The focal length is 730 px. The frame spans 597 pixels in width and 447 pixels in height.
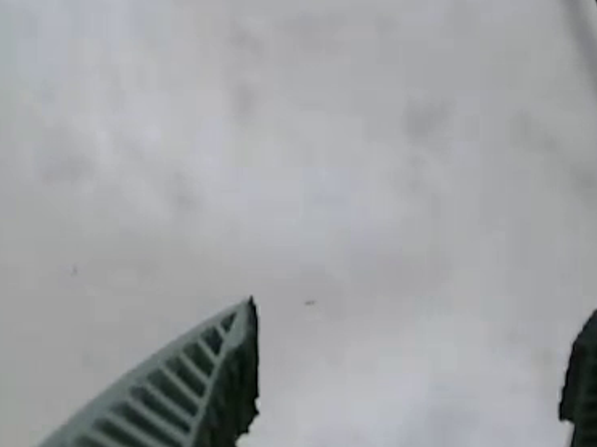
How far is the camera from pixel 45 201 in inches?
6.11

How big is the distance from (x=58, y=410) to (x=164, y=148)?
0.06 metres

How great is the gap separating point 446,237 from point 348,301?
0.02 m

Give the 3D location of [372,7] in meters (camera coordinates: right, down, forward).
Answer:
(0.014, -0.042, 0.140)

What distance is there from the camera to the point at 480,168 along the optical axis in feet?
0.47

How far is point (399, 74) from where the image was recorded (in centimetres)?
14.1

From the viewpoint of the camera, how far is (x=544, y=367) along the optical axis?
14.6 cm

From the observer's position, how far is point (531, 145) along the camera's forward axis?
0.14 metres

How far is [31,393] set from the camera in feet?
0.53

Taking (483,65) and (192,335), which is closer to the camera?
(192,335)

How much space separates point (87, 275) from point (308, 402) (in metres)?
0.05

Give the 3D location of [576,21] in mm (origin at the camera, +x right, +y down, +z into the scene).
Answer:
(52, -38, 136)

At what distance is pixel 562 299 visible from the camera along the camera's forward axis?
14.4cm

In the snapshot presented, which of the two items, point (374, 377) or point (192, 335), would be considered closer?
point (192, 335)

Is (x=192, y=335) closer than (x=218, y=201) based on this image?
Yes

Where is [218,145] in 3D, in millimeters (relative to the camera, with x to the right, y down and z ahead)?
(-16, -16, 148)

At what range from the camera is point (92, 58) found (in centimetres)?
14.9

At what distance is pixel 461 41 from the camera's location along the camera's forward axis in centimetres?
13.9

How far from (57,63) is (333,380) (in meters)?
0.09

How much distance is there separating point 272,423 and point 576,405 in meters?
0.07
